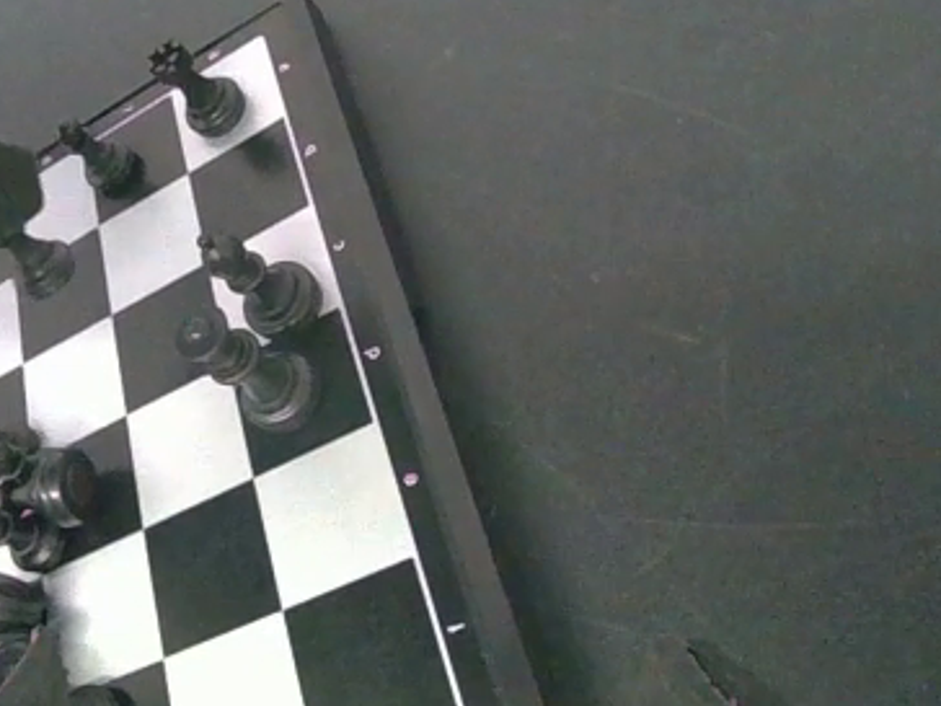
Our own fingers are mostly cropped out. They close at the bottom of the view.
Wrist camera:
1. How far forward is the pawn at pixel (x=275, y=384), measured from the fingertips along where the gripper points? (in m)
0.126 meters ahead.
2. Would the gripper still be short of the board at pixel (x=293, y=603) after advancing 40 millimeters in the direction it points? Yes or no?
Yes
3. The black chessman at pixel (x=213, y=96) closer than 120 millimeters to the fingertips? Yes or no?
No
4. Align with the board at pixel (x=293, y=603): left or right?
The answer is left.
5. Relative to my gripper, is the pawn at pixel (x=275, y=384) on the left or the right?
Should be left.
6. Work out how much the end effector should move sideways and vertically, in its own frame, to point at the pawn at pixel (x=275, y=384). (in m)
The in-plane displacement from the gripper axis to the pawn at pixel (x=275, y=384) amounts to 0.016 meters left and 0.034 meters down.
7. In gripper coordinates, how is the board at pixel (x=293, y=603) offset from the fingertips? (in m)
Move the gripper 0.011 meters left, 0.071 meters down and 0.097 meters forward.
